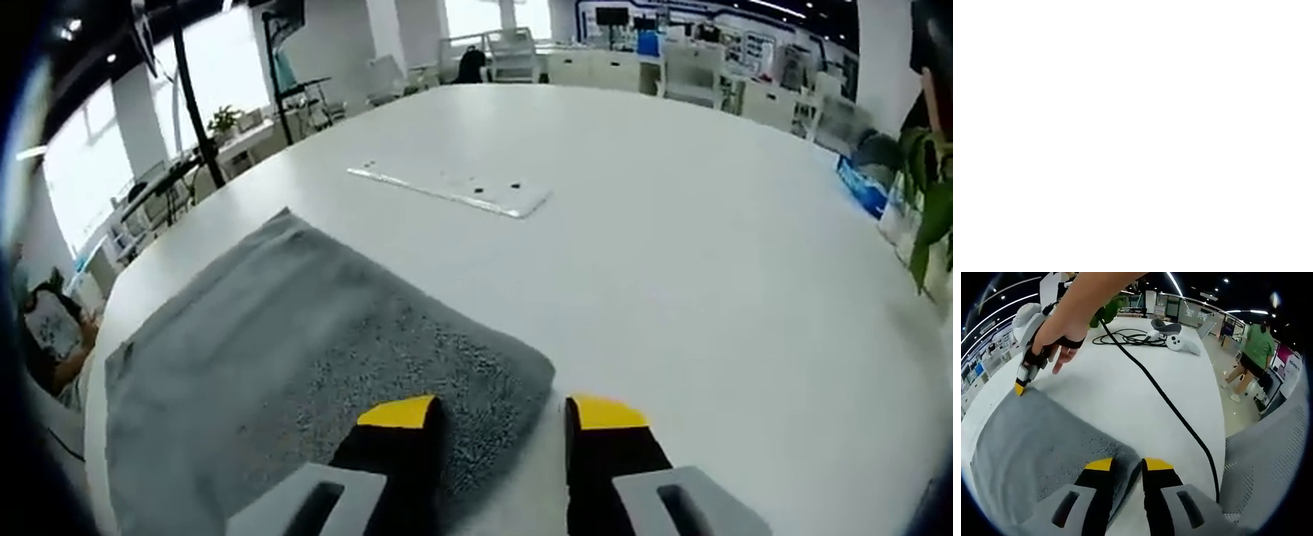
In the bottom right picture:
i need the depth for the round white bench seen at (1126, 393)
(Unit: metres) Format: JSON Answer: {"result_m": 0.202}
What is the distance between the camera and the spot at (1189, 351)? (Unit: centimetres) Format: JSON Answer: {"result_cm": 37.9}
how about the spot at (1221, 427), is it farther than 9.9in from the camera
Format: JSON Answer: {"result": false}
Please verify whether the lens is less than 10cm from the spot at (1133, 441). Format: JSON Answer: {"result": false}
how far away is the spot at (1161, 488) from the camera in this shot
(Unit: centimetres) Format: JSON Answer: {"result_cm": 6.1}
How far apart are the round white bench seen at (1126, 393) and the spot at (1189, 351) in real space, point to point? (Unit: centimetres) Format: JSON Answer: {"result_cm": 34.5}
